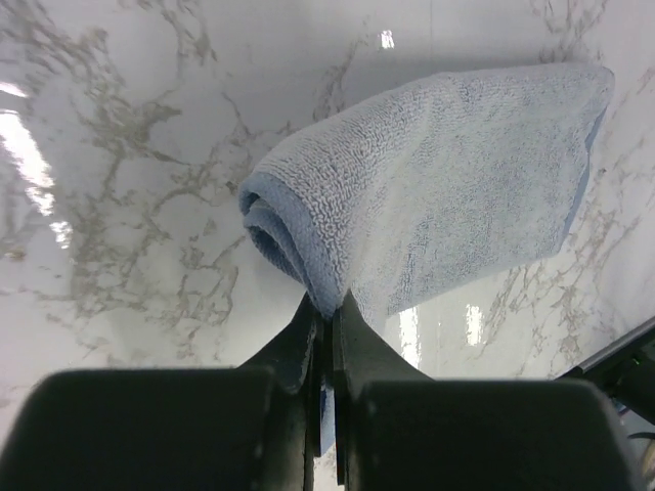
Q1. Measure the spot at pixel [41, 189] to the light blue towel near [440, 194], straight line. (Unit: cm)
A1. I'd say 17.9 centimeters.

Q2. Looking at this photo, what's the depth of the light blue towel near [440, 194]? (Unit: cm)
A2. About 21.4 centimeters from the camera.

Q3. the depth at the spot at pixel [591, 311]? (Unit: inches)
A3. Roughly 15.6 inches.

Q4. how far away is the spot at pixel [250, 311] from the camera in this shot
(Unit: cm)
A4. 21.3 centimeters from the camera.

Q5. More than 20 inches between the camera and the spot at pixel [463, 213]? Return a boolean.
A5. False

